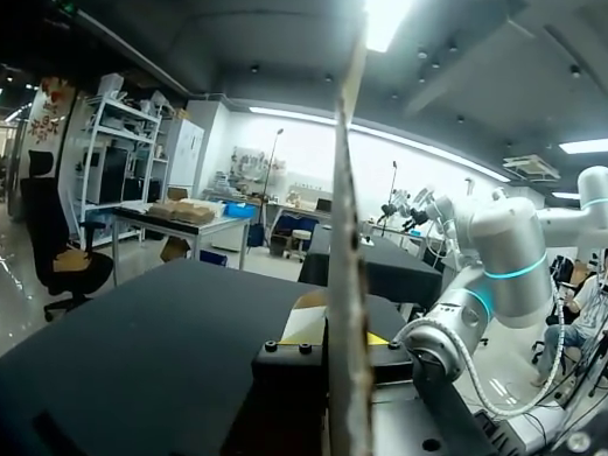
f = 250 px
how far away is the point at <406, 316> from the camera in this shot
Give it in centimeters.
126.9 centimeters.
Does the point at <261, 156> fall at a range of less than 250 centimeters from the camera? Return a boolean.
False
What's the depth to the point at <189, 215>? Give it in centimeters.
132.3 centimeters.
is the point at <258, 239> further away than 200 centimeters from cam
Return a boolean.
True
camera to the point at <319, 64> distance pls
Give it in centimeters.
346.4 centimeters.
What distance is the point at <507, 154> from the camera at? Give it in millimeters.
3861 millimeters.
